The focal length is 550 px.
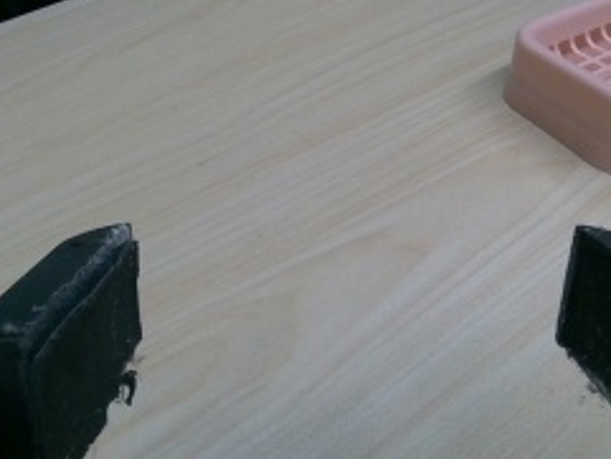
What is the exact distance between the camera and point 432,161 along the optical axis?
0.25 meters

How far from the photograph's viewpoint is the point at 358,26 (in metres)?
0.34

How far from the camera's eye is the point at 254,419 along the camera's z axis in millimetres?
179

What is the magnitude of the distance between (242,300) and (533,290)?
0.11m

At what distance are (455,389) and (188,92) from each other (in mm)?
217

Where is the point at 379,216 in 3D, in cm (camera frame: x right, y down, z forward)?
(3.1, -0.5, 23.2)

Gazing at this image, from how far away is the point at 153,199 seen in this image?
255mm

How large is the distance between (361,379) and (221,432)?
1.91 inches

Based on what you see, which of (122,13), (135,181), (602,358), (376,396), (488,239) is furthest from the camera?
(122,13)

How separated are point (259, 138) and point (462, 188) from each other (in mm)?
102

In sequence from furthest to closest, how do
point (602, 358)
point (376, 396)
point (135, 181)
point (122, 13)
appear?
point (122, 13), point (135, 181), point (376, 396), point (602, 358)

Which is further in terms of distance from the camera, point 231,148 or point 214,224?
point 231,148

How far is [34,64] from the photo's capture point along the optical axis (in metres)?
0.35

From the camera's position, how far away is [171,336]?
20.4cm

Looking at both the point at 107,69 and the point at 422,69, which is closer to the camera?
the point at 422,69

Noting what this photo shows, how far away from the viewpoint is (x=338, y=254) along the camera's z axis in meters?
0.22

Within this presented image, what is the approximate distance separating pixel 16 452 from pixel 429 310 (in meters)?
0.15

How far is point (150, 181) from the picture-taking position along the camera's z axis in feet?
0.86

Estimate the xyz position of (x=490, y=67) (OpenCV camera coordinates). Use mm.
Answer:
(100, -88, 295)

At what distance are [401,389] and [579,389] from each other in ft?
0.18

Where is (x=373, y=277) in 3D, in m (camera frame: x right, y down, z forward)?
(0.026, 0.018, 0.211)

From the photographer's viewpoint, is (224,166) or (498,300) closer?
(498,300)

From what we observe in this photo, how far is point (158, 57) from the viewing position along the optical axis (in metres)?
0.34
